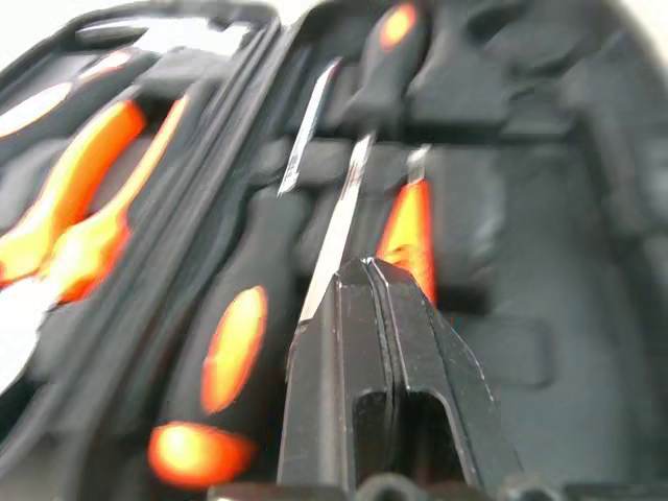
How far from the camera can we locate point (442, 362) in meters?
0.07

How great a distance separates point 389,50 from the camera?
6.81 inches

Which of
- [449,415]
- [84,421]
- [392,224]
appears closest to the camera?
[449,415]

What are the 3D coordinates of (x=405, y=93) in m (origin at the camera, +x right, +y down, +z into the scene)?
(0.029, -0.063, 0.159)

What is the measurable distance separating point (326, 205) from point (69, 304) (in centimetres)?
7.9

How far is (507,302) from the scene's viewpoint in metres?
0.11

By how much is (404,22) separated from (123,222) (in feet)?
0.48

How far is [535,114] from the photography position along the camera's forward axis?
14.8 cm

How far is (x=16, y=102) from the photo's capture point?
184 mm

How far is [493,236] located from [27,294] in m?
0.13

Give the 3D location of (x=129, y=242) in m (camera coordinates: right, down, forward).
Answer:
(-0.059, -0.003, 0.120)

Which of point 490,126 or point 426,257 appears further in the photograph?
point 490,126

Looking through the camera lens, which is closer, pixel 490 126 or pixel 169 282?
pixel 169 282

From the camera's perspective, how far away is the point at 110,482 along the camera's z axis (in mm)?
89

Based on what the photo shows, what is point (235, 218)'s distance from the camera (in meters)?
0.13

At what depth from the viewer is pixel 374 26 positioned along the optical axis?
0.653 feet

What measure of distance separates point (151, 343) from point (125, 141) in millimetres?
98

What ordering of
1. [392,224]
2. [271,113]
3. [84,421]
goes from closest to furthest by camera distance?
1. [84,421]
2. [392,224]
3. [271,113]

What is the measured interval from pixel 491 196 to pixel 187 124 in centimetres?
11.2

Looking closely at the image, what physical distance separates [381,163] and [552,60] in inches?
3.71

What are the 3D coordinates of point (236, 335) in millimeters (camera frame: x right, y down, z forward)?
(-23, 20, 99)

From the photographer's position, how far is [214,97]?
16.4 centimetres

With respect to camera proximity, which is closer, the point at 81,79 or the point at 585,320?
the point at 585,320
